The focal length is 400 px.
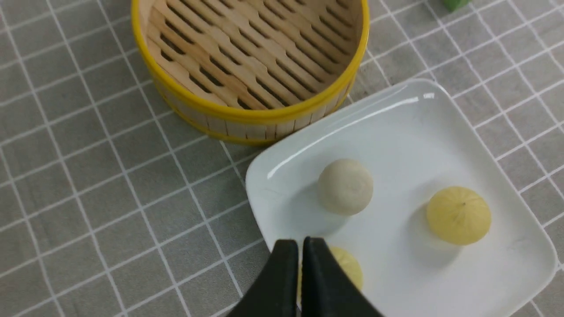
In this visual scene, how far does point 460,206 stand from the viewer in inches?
14.58

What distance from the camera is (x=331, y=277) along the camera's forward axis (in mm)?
91

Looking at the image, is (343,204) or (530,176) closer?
(343,204)

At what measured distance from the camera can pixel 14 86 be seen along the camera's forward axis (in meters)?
0.42

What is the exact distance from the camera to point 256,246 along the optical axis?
38.9 centimetres

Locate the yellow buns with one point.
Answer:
[350,269]

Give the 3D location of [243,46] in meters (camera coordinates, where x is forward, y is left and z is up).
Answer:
(0.407, 0.042, 0.119)

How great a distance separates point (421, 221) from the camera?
403 mm

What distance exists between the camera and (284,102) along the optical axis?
0.39 metres

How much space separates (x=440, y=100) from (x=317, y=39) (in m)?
0.17

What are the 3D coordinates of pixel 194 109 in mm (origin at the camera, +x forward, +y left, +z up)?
(356, 81, 48)

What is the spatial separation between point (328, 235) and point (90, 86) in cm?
29.3

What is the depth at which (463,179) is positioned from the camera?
1.405 feet

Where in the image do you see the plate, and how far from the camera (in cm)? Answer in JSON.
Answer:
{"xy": [396, 123], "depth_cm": 43.7}

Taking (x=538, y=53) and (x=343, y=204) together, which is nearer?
(x=343, y=204)

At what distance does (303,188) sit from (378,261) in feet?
0.33

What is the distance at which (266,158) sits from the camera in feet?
1.29

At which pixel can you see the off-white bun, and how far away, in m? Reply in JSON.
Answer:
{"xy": [345, 187], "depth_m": 0.360}

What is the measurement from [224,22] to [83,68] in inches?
6.35
